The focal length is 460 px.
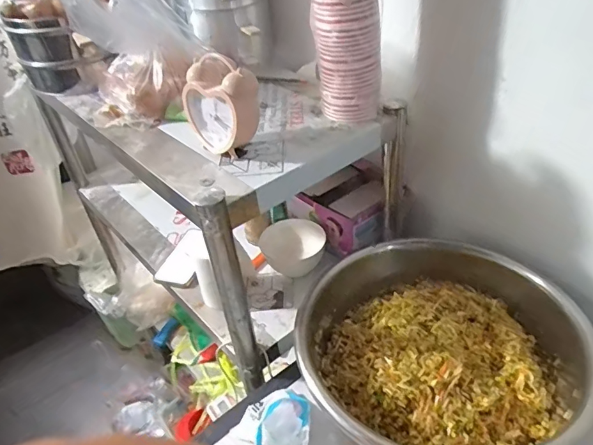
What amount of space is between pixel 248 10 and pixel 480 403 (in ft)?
2.616

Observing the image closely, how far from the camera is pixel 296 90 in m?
0.829

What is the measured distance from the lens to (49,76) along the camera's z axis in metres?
0.964

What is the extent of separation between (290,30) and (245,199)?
539 millimetres

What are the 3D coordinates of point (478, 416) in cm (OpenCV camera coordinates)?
(23.5, 25.1, 59.7)

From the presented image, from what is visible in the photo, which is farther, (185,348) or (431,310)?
(185,348)

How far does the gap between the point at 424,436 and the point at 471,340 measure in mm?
163

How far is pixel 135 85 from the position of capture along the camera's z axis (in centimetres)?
78.3

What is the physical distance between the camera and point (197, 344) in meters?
1.192

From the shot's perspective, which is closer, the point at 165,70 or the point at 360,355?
the point at 360,355

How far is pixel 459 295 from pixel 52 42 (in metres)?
0.955

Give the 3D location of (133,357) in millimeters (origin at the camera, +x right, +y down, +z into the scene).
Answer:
(-586, 485, 1660)

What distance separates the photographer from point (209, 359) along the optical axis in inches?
46.81

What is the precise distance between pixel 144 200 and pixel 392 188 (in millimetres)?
612

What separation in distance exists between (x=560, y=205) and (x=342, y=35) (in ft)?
1.338

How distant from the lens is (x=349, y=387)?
0.667 meters

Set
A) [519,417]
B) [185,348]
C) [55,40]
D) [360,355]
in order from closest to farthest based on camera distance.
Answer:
[519,417], [360,355], [55,40], [185,348]

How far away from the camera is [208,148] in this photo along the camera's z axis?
0.689 metres

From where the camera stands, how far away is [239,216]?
0.598 metres

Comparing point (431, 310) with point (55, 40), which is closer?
point (431, 310)

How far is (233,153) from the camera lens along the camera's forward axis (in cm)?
65.1

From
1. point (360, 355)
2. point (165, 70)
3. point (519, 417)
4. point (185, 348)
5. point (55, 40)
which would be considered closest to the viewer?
point (519, 417)

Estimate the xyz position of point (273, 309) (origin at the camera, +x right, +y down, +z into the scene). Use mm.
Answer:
(-41, 155, 821)
